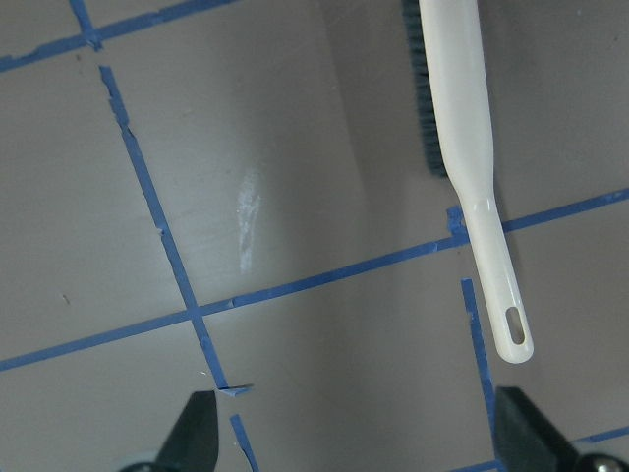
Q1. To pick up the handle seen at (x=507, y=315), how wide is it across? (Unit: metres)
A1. 0.024 m

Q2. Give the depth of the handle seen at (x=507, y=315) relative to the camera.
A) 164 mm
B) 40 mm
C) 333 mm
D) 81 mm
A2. C

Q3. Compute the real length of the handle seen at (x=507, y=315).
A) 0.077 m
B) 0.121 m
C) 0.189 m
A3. B

